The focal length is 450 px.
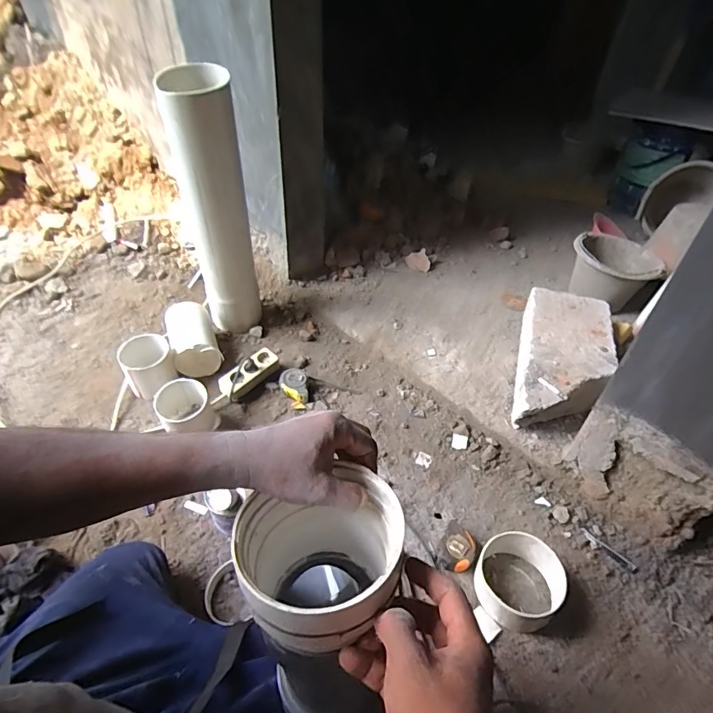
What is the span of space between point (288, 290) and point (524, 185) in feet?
4.038

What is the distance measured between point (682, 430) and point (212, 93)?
1.009m

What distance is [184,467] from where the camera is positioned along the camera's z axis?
1.128 ft

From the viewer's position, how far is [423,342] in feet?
4.112

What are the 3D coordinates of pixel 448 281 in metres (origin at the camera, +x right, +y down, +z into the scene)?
(0.304, -0.249, 1.500)

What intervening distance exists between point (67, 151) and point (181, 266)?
0.642m

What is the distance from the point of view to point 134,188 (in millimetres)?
1720

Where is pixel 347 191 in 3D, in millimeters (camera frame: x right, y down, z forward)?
(-30, -536, 1466)

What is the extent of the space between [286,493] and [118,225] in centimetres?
165.3

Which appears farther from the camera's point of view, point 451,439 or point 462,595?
point 451,439

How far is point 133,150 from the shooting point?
5.517 feet

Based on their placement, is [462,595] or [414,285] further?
[414,285]

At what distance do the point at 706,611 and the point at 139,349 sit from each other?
1281 mm

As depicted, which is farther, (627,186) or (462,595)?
(627,186)

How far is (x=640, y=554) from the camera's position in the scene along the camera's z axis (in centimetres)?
86.0

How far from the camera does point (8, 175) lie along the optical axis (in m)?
1.585

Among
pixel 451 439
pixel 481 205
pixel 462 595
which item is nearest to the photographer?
pixel 462 595

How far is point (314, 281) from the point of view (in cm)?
146.1

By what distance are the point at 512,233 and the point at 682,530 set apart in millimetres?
1221

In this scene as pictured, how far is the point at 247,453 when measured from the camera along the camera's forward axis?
0.359m

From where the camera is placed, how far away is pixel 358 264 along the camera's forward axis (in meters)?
1.497

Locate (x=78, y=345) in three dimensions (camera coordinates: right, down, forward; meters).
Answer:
(-0.771, -0.031, 1.256)

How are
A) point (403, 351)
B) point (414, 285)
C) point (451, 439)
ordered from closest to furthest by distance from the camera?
point (451, 439) < point (403, 351) < point (414, 285)
